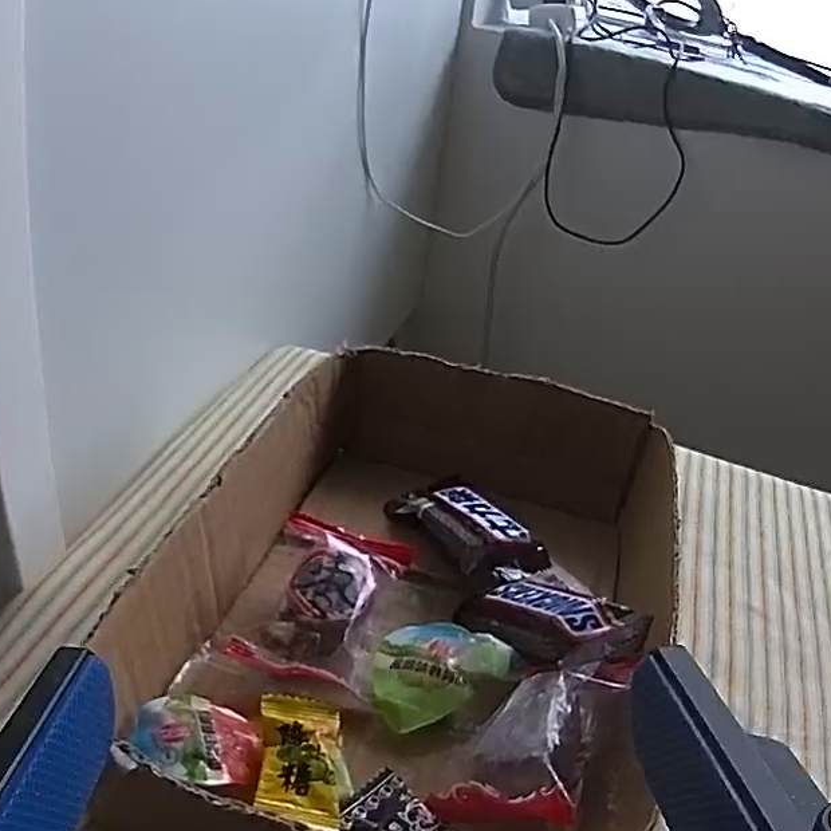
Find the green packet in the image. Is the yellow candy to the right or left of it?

left

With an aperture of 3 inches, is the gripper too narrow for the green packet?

no

